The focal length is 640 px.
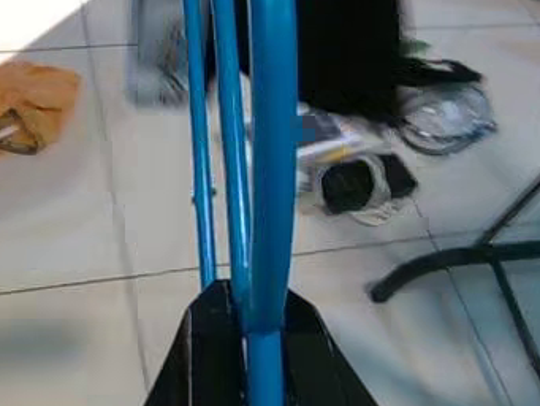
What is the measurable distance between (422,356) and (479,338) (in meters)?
0.106

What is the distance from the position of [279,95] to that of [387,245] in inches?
43.20

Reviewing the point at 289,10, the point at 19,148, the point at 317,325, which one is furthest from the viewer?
the point at 19,148

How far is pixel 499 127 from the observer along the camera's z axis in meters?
1.336

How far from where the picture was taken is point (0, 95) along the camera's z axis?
109.7 centimetres

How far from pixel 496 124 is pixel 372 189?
0.344 meters

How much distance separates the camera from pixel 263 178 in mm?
66

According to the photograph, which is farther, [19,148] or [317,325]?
[19,148]

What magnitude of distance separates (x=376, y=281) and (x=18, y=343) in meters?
0.586

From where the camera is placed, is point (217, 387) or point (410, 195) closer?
point (217, 387)

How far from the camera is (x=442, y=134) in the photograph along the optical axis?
4.218 ft

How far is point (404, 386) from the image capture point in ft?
3.317

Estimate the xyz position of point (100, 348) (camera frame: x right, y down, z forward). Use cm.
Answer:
(-25.7, 22.0, 93.8)

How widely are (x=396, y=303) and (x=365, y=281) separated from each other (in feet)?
0.202

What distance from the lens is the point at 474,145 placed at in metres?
1.300

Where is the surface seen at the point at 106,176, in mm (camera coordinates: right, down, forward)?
(-289, -46, 1103)

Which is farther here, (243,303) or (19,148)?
(19,148)

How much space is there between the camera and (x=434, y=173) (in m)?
1.245

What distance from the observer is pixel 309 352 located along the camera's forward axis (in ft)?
0.267

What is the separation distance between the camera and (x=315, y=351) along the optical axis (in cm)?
8.2

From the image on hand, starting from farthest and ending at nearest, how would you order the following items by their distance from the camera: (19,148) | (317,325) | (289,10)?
(19,148), (317,325), (289,10)

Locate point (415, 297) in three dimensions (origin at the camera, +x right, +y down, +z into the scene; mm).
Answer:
(238, 157, 1098)
